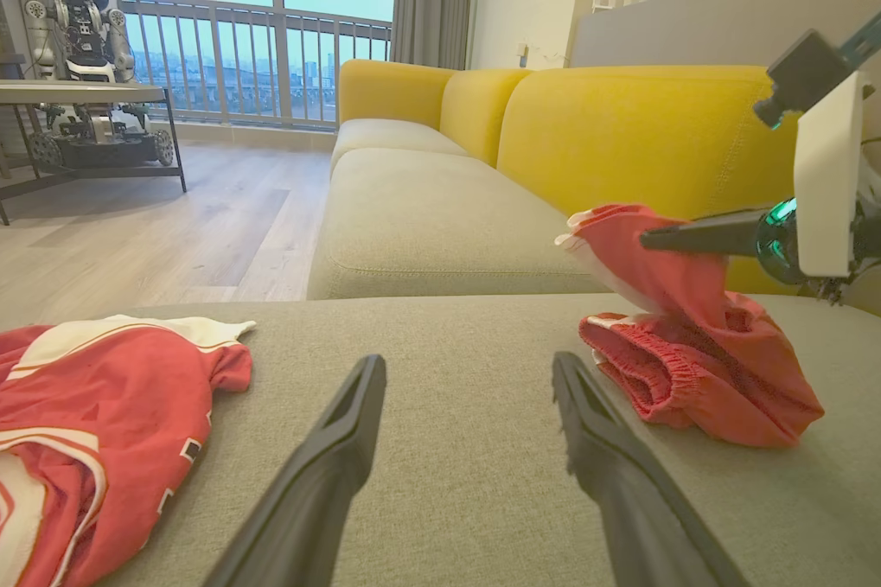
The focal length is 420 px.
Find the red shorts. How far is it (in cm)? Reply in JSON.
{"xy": [696, 380], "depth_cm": 27.1}
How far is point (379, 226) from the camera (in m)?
0.730
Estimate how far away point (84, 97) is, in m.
1.529
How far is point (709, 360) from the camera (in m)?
0.288
